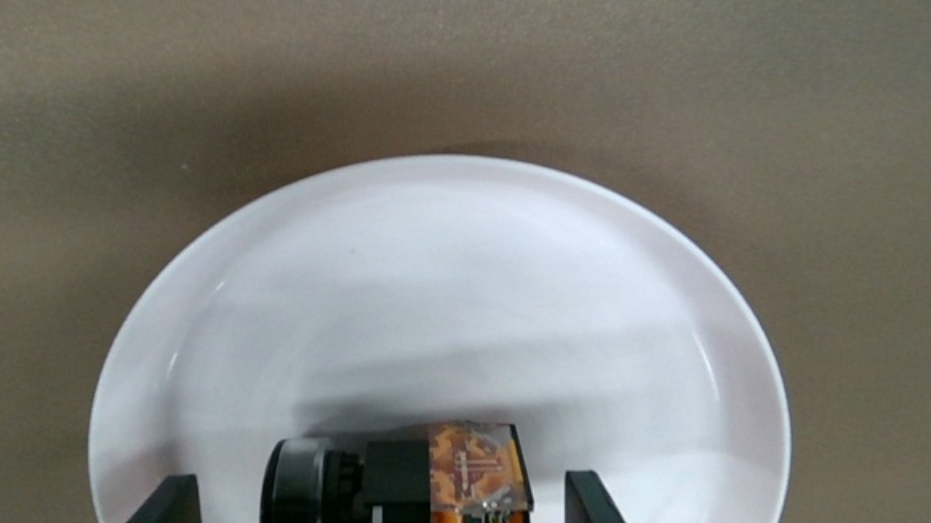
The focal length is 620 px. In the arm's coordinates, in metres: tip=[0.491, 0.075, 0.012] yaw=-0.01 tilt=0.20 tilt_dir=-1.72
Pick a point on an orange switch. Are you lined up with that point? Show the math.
Orange switch: at (415, 517)
Spot straight below the gripper: (381, 483)
Gap right in the image ≈ 0.009 m
Gap up in the image ≈ 0.004 m
Image right, in the arm's axes = (cos(yaw), sin(yaw)) = (cos(-0.01), sin(-0.01)) = (1.000, -0.010)
Image up, in the arm's axes = (-sin(yaw), cos(yaw)) = (0.010, 1.000)
Move = gap right × image right + gap up × image up = 0.009 × (1.000, -0.010) + 0.004 × (0.010, 1.000) = (0.009, 0.004) m
Target = tip + move = (0.491, 0.075) + (0.009, 0.004) = (0.500, 0.079) m
Length of the move = √(0.009² + 0.004²) = 0.010 m
Lined up (within 0.02 m)? 0.010 < 0.02, so yes
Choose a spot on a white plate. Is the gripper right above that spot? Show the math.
White plate: at (451, 272)
Spot straight below the gripper: (381, 483)
Gap right in the image ≈ 0.018 m
Gap up in the image ≈ 0.054 m
Image right, in the arm's axes = (cos(yaw), sin(yaw)) = (cos(-0.01), sin(-0.01)) = (1.000, -0.010)
Image up, in the arm's axes = (-sin(yaw), cos(yaw)) = (0.010, 1.000)
Move = gap right × image right + gap up × image up = 0.018 × (1.000, -0.010) + 0.054 × (0.010, 1.000) = (0.019, 0.054) m
Target = tip + move = (0.491, 0.075) + (0.019, 0.054) = (0.510, 0.129) m
Length of the move = √(0.019² + 0.054²) = 0.057 m
Lined up (within 0.02 m)? 0.057 ≥ 0.02, so no
